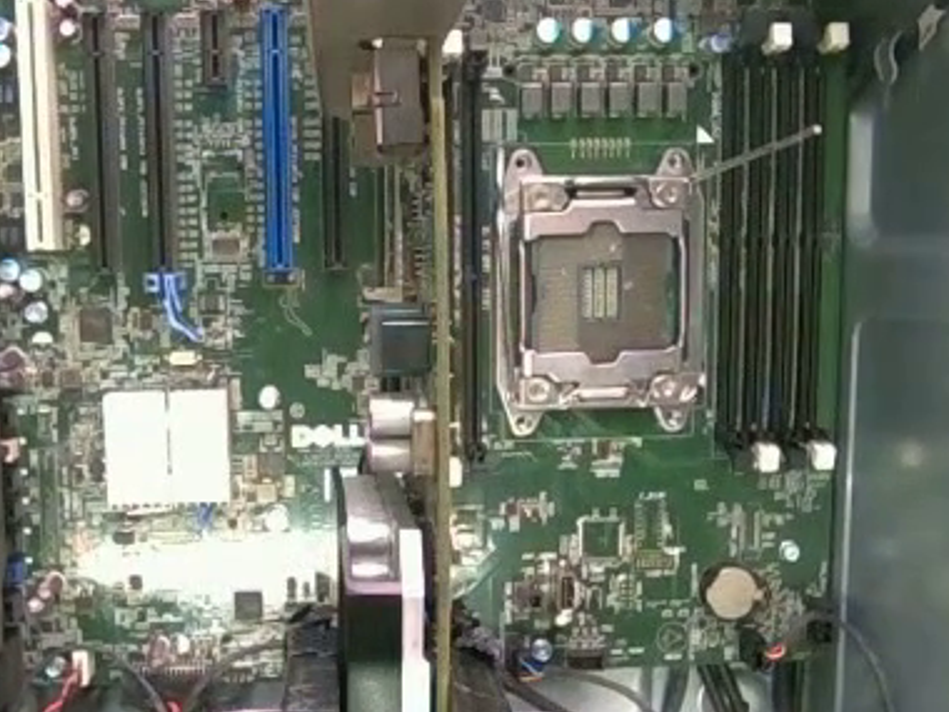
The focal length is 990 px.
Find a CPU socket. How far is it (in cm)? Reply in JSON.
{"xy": [600, 253], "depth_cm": 35.4}
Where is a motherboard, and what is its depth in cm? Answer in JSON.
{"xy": [211, 343], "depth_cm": 35.5}
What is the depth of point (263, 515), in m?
0.363
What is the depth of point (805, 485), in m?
0.368
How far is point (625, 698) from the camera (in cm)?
38.6
